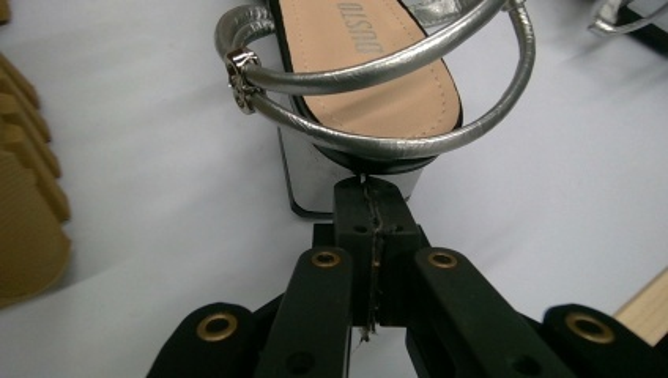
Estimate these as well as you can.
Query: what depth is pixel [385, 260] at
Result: Roughly 3.0 in.
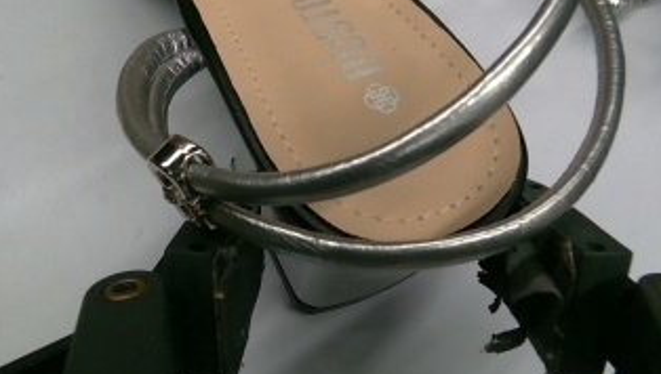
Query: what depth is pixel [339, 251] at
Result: Roughly 2.7 in.
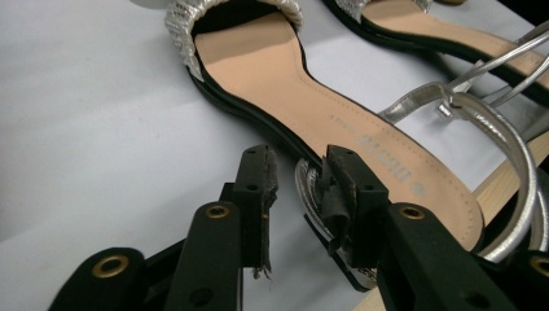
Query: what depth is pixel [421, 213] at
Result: Roughly 2.7 in.
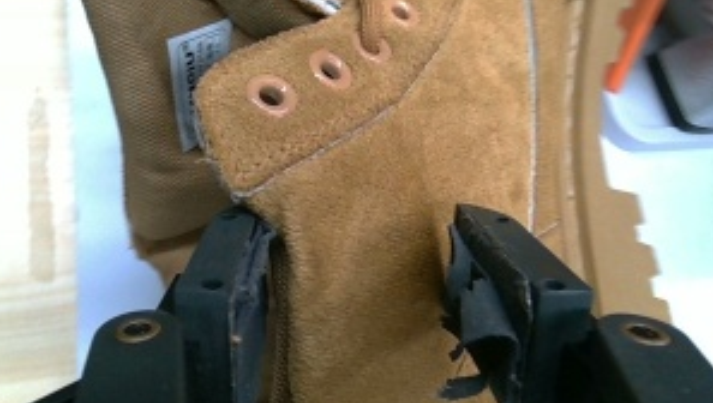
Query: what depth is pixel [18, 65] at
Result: Roughly 9.1 in.
